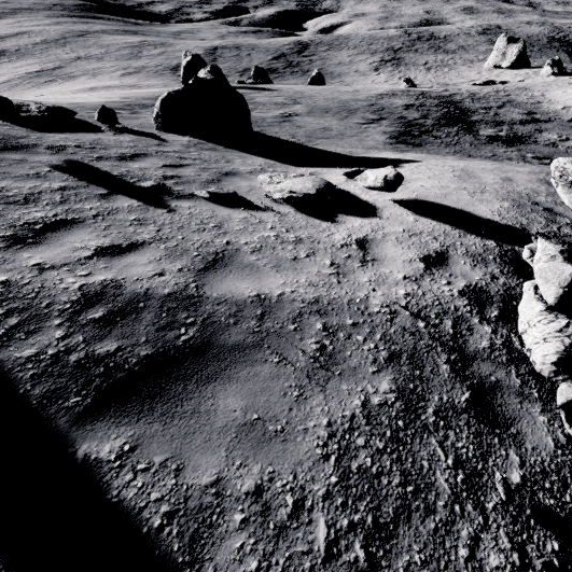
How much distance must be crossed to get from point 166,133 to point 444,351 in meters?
11.1

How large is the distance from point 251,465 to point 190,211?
4.12m

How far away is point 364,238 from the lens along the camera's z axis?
535cm

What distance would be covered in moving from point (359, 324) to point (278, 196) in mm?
3485

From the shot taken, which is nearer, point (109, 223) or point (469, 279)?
point (469, 279)

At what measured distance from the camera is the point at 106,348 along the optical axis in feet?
9.66

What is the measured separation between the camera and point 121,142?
28.4 ft

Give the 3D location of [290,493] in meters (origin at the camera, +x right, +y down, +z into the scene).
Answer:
(0.03, 1.37, 2.30)

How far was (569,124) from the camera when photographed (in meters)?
21.2

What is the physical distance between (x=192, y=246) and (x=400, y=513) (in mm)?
3554

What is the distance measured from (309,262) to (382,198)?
3.30m

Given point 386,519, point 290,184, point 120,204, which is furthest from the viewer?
point 290,184

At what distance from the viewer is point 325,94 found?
912 inches

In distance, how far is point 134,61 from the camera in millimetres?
61089

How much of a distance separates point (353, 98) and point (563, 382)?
927 inches

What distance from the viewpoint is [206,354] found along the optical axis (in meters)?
3.06

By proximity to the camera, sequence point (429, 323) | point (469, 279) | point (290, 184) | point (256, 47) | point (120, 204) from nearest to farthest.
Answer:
point (429, 323)
point (469, 279)
point (120, 204)
point (290, 184)
point (256, 47)

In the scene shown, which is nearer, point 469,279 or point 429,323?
point 429,323

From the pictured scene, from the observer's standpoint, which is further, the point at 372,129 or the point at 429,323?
the point at 372,129

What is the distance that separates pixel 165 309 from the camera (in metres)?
3.36

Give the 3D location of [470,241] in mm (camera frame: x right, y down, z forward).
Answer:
(2894, -696, 5339)

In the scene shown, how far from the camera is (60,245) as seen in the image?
402 centimetres

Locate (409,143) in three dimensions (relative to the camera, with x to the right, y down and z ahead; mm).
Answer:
(5301, -6075, 14474)
